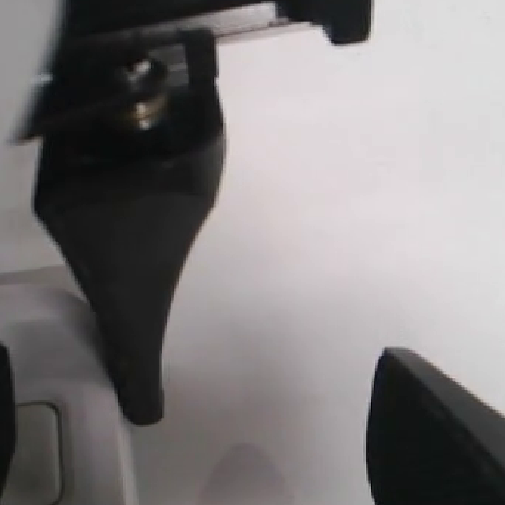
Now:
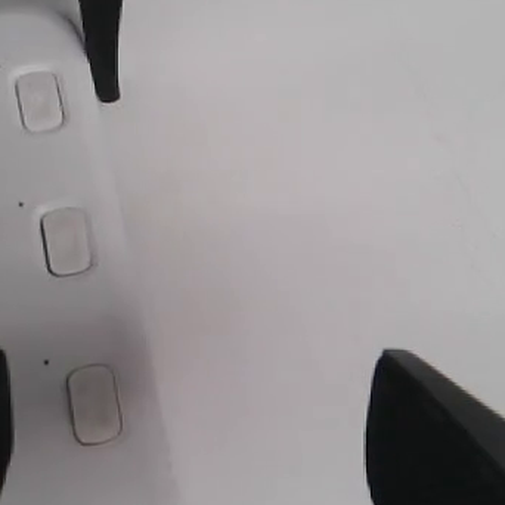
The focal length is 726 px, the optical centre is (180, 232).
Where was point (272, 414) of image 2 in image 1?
out of view
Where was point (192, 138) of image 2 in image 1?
[277, 458]
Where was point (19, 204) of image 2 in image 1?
out of view
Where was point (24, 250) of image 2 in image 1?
out of view
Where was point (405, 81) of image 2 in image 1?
out of view
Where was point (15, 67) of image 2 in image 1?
out of view
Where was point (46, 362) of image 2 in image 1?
out of view
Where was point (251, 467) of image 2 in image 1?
out of view
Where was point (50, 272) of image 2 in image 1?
out of view
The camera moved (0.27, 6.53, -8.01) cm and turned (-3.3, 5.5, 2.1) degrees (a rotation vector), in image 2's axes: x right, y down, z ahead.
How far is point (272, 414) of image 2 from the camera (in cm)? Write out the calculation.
Match in image 1: out of view, so can't triangulate
Depth by eye ≈ 20.2 cm
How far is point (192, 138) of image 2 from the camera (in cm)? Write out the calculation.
Match in image 1: (277, 458)
Lens distortion: small
Corrected for the turn = (277, 458) rotated by (3.3, -5.5, -2.1) degrees = (213, 409)
Disparity in y = 409 - 138 = 271 px
Pixels from centre = 409 - 232 = 177 px
Depth = (focal length * move down - pixels from centre * move ahead) / disparity = (726 * 6.53 - 177 * (-8.01)) / 271 = (4740.78 - (-1417.77)) / 271 = 6158.55 / 271 = 22.7 cm
